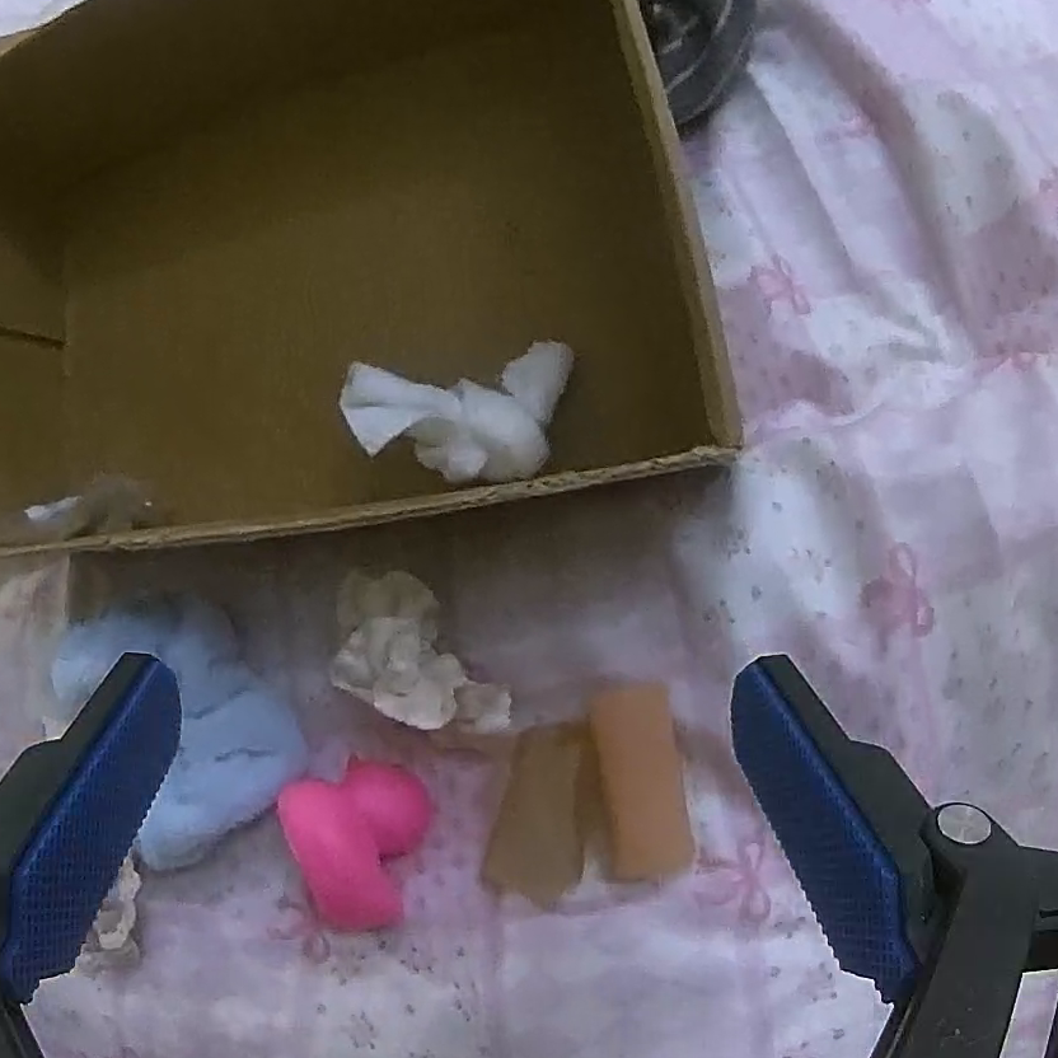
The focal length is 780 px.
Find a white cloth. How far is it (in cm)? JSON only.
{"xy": [468, 408], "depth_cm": 24.6}
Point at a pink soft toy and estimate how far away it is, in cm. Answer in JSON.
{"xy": [354, 834], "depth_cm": 19.0}
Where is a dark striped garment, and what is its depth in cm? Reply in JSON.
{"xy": [691, 8], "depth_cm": 26.8}
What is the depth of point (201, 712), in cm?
23.0
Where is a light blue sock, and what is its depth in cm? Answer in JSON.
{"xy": [201, 745], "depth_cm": 22.5}
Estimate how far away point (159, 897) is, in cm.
22.4
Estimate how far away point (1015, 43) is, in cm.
23.4
